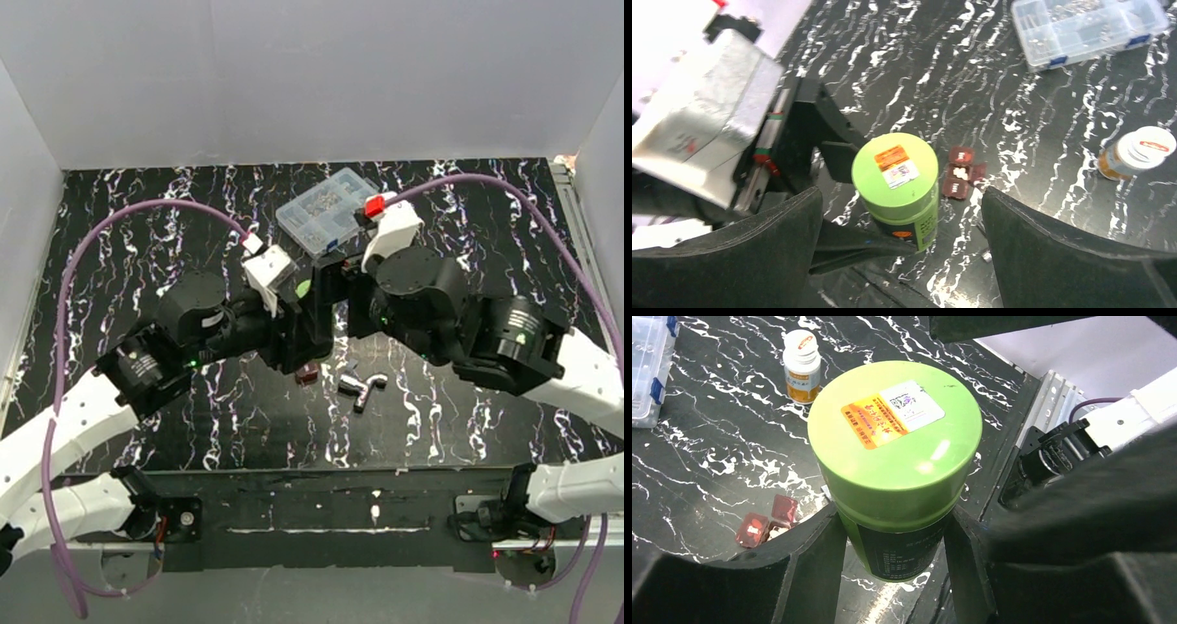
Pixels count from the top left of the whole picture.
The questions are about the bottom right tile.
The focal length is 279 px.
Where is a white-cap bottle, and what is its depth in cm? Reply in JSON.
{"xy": [802, 368], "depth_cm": 37.2}
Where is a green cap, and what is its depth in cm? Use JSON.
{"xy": [896, 476], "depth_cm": 6.7}
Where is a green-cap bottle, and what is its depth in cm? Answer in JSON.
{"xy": [896, 444], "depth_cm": 7.2}
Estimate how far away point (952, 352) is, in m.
0.59
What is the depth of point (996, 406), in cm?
56.5
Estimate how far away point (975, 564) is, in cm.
8.6
